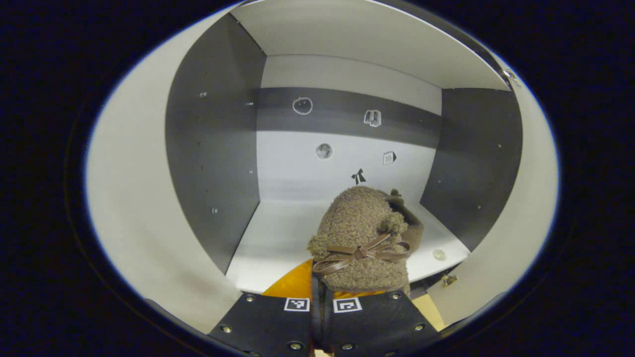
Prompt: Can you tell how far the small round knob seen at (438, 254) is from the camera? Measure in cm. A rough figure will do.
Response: It's roughly 29 cm from the lens.

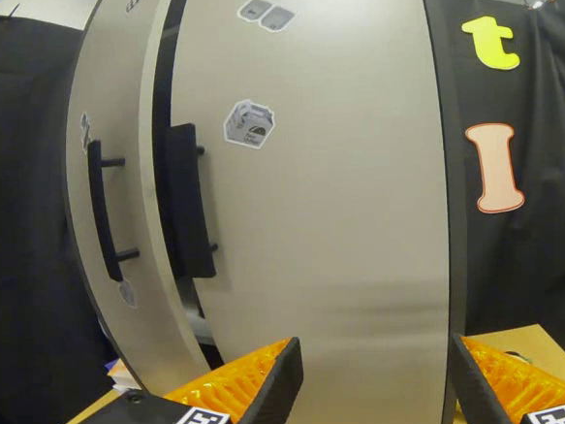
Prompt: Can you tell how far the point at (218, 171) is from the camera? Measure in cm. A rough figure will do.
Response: It's roughly 25 cm from the lens.

